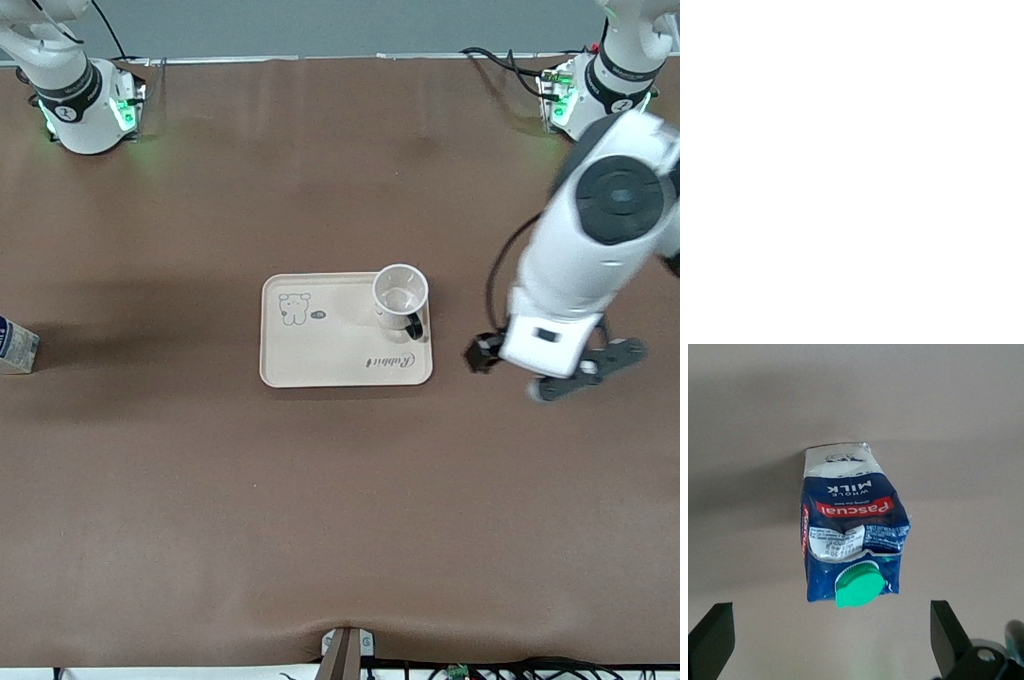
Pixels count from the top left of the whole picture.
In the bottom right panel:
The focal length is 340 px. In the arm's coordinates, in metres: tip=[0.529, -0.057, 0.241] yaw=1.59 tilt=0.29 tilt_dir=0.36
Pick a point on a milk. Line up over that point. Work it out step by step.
Milk: pixel (852, 536)
Going straight down, the gripper lands at: (828, 553)
Offset right in the image ~ 0.015 m
Offset up in the image ~ 0.011 m
Image right, in the arm's axes = (cos(yaw), sin(yaw)) = (cos(1.59), sin(1.59)) = (-0.019, 1.000)
Image up, in the arm's axes = (-sin(yaw), cos(yaw)) = (-1.000, -0.019)
Move = offset right * image right + offset up * image up = 0.015 * (-0.019, 1.000) + 0.011 * (-1.000, -0.019) = (-0.011, 0.015) m
New position = tip + move = (0.529, -0.057) + (-0.011, 0.015) = (0.518, -0.042) m
Length of the move = sqrt((-0.011)**2 + 0.015**2) = 0.019 m
Lined up to begin with (within 0.02 m)? 0.019 < 0.02, so yes
